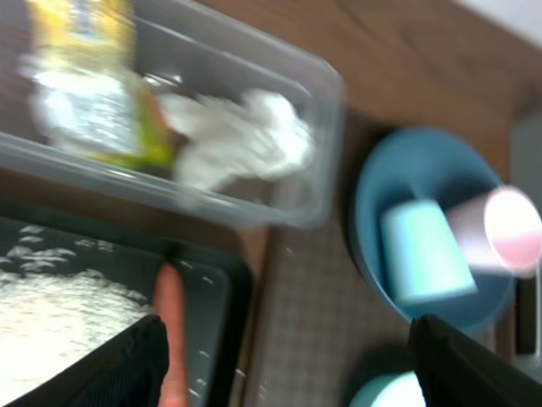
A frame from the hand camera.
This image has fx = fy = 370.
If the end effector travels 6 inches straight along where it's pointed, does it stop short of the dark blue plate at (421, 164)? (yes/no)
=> Yes
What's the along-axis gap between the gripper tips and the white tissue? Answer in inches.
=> Roughly 8.4 inches ahead of the tips.
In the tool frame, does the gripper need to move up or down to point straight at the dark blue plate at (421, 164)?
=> Move down.
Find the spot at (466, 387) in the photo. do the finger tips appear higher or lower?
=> The finger tips are higher in the photo.
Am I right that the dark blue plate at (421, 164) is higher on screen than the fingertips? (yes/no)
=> Yes.
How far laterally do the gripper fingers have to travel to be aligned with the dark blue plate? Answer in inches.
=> I'd say 5.8 inches to the right.
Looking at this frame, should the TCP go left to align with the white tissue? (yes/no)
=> Yes
